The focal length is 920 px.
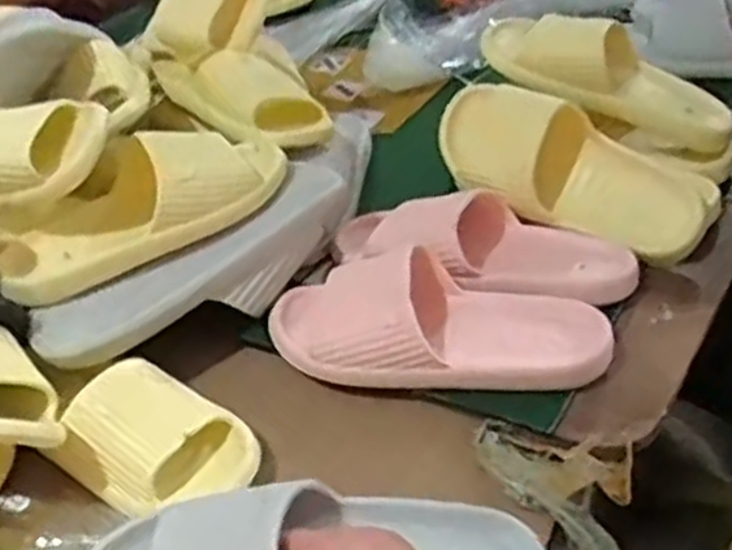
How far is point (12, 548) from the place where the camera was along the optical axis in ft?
2.000

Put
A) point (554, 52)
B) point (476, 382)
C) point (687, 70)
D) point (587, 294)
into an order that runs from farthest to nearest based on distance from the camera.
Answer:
1. point (687, 70)
2. point (554, 52)
3. point (587, 294)
4. point (476, 382)

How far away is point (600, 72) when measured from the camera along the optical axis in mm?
872

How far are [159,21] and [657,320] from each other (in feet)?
2.006

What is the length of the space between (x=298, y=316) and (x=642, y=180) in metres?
0.317

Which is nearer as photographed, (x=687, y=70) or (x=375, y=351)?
(x=375, y=351)

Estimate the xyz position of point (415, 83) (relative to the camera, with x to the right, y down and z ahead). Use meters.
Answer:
(0.059, -0.221, 1.087)

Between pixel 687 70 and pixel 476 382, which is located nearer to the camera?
pixel 476 382

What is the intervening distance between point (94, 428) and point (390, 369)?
212 millimetres

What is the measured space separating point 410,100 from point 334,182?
0.331 meters

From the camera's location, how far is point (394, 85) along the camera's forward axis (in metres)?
1.094

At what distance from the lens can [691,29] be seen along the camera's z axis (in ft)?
3.539

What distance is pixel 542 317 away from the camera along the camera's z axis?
2.288 ft

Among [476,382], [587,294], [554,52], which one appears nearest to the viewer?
[476,382]

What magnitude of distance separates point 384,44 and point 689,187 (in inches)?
16.90

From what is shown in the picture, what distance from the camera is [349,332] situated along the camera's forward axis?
68.6 cm

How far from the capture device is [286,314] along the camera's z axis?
744mm

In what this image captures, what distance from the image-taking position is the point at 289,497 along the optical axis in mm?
519

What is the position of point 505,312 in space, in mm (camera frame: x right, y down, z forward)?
(110, 30, 715)

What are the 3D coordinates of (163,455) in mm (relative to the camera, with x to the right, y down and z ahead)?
(-139, 125, 634)

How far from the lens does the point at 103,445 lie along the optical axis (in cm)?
63.4

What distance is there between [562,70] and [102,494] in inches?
21.69

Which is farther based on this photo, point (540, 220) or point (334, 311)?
point (540, 220)
